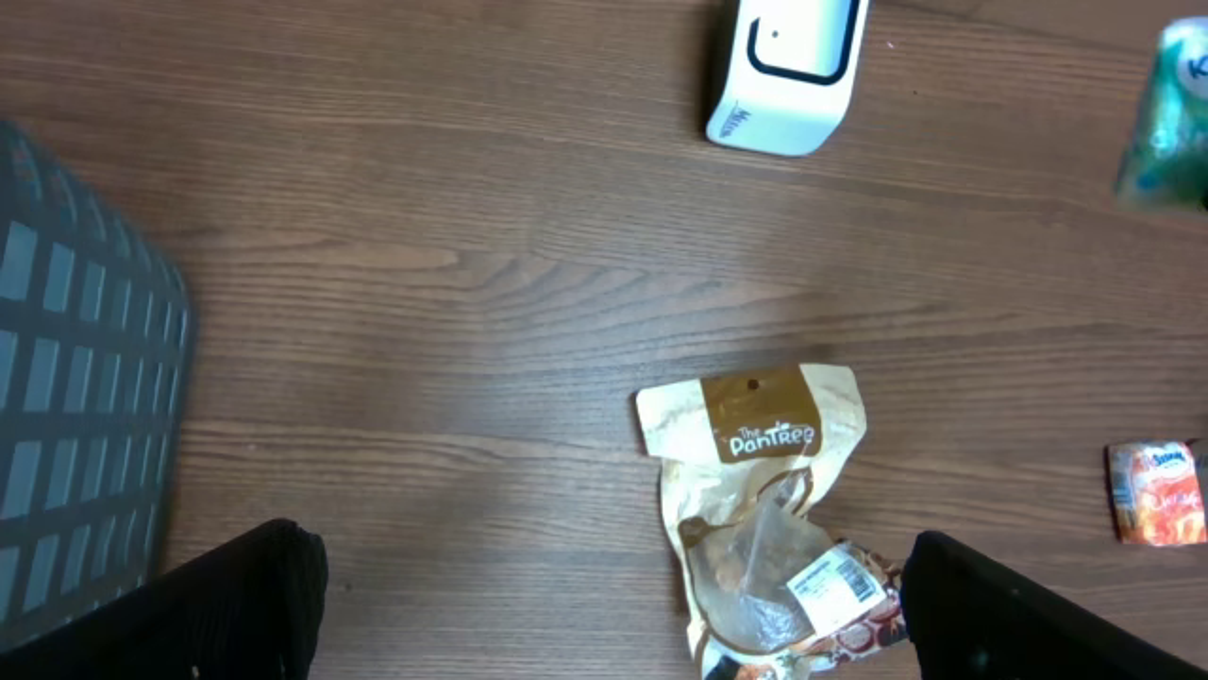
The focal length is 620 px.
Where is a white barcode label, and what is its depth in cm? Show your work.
Position in the image: (837, 588)
Opposite edges: (804, 609), (866, 568)
Size in the image = √((866 - 804)² + (609 - 568)²) = 74 px
Physical size ≈ 4.7 cm
Distance = focal length · physical size / size in the image = 620 · 4.7 / 74 = 39.4 cm
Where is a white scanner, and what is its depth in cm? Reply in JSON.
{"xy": [786, 38], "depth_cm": 40.5}
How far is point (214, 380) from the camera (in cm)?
38.0
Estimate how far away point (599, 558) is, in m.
0.407
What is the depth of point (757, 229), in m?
0.461
